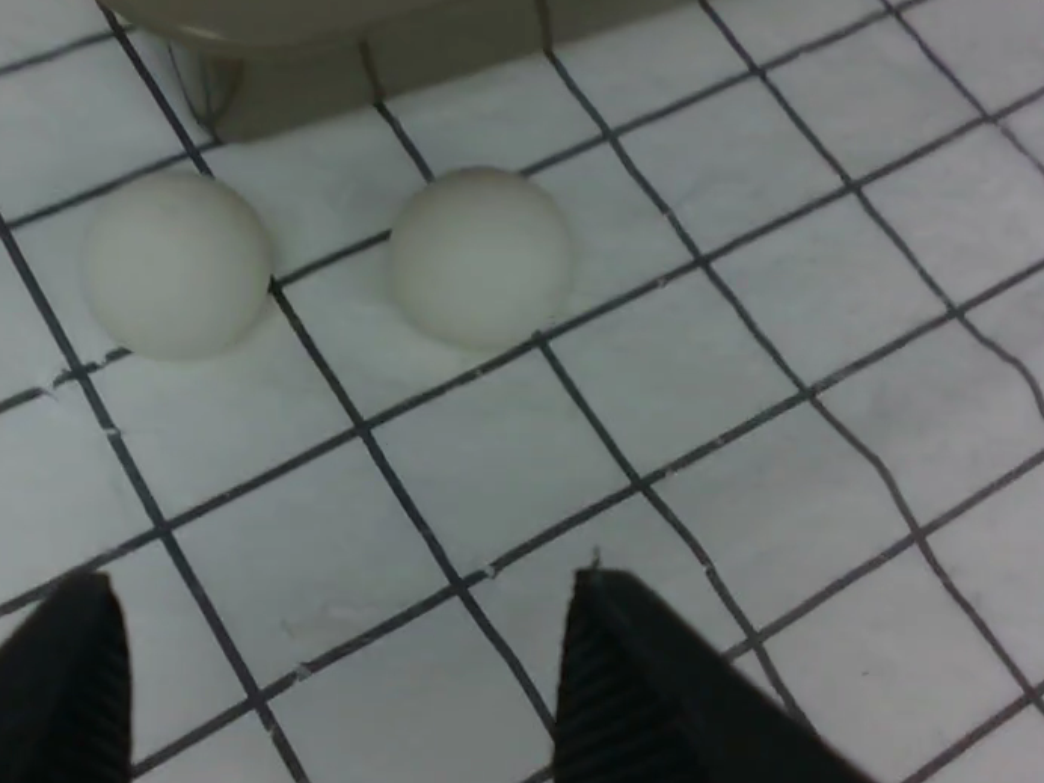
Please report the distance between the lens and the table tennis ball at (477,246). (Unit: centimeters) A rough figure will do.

29 cm

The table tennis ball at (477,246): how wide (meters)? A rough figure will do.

0.04 m

